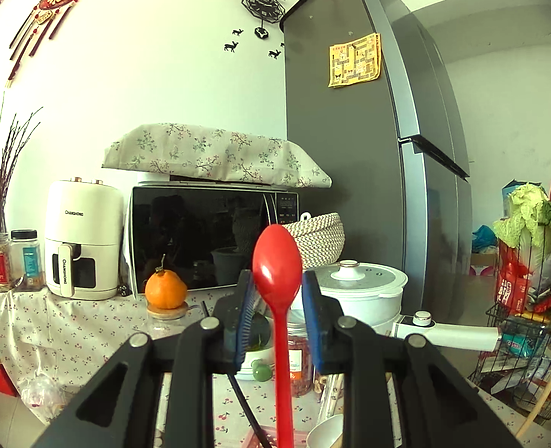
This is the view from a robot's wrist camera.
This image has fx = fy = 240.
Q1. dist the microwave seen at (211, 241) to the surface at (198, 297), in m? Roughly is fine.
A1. 0.16

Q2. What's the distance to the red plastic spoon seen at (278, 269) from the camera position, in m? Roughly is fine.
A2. 0.12

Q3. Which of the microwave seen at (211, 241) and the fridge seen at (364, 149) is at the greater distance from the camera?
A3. fridge

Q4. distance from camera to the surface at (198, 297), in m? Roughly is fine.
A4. 0.57

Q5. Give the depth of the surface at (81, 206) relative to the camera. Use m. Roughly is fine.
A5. 0.41

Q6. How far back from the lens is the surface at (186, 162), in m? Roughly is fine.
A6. 0.48

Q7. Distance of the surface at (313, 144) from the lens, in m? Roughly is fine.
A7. 0.87

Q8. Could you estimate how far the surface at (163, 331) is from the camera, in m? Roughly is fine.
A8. 0.36

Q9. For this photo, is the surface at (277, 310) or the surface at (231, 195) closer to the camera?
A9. surface at (277, 310)

